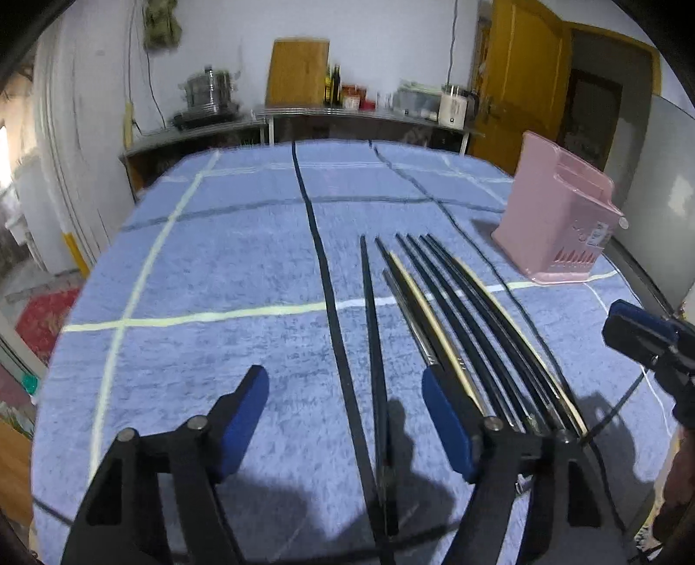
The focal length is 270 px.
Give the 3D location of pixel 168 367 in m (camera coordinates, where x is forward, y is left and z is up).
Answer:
(0.137, 0.110, -0.043)

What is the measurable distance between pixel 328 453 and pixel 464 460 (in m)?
0.075

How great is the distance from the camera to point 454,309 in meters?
0.194

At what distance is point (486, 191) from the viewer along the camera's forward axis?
40.8 cm

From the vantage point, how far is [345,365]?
0.507ft

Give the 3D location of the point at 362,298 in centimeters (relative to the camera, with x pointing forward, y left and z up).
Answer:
(19.3, -1.4, 0.0)

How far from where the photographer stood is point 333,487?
10.4 cm

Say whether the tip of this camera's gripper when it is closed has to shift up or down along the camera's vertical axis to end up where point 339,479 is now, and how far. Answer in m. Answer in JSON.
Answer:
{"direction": "down", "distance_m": 0.052}

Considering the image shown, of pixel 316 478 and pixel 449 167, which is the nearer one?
pixel 316 478

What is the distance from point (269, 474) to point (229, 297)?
0.125 meters

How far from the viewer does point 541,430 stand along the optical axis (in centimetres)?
12.3

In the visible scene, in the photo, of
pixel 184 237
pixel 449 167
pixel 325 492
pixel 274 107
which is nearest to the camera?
pixel 325 492

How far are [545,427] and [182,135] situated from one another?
1.343 metres

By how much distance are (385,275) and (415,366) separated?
8.3 cm

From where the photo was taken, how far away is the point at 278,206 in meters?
0.281

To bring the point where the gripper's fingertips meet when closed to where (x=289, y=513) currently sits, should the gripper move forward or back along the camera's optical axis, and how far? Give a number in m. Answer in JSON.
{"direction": "back", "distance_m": 0.038}

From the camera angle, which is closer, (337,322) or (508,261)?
(337,322)

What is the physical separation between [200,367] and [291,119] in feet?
4.815

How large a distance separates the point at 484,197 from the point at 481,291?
10.30 inches

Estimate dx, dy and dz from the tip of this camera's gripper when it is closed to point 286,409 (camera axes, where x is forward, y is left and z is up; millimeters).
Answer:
(1, 30, -24)

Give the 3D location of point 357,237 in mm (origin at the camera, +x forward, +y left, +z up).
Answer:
(249, -13, 58)

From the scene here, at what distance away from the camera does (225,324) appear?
167 mm

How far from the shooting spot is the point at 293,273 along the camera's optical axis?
8.14 inches

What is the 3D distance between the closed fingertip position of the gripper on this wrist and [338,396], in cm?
2.1

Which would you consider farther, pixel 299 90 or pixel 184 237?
pixel 299 90

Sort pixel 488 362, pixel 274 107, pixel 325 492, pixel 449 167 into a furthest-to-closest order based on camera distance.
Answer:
pixel 274 107 → pixel 449 167 → pixel 488 362 → pixel 325 492

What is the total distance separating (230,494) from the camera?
0.094m
